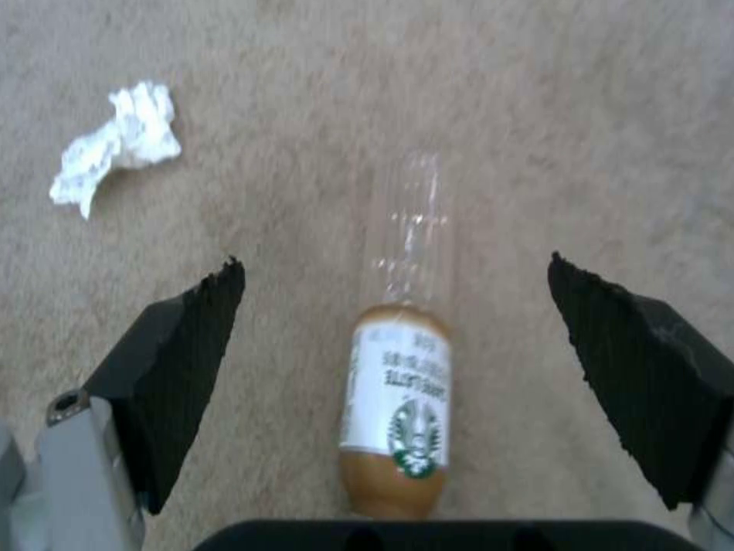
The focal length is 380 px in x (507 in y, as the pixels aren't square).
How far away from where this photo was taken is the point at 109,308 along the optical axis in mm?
269

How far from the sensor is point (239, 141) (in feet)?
1.03

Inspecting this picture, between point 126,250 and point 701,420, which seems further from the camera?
point 126,250

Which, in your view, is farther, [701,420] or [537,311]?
[537,311]

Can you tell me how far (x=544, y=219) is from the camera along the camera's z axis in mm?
244

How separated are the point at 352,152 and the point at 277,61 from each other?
0.12 meters

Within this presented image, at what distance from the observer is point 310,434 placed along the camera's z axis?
0.21 metres

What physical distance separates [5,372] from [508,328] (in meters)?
0.34

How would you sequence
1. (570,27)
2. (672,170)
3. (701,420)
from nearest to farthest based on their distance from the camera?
1. (701,420)
2. (672,170)
3. (570,27)

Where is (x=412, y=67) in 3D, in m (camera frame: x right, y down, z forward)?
(0.038, -0.131, 0.316)

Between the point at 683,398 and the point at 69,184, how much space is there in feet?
1.28

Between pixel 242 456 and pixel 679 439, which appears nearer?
pixel 679 439

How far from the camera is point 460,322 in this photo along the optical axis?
8.92 inches

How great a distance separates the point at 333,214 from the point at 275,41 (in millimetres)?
171

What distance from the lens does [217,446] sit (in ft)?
0.72

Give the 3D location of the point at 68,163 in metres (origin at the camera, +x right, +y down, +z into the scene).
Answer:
(-0.252, -0.071, 0.317)

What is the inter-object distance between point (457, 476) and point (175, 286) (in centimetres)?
20.9

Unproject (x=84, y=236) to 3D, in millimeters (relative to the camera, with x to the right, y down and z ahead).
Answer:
(-225, -24, 300)

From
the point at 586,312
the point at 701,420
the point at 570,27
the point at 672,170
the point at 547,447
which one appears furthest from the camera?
the point at 570,27

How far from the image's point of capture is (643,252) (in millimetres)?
225

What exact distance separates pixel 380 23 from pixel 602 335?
310 millimetres

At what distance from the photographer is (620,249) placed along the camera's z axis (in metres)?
0.23

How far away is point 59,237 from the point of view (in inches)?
11.94
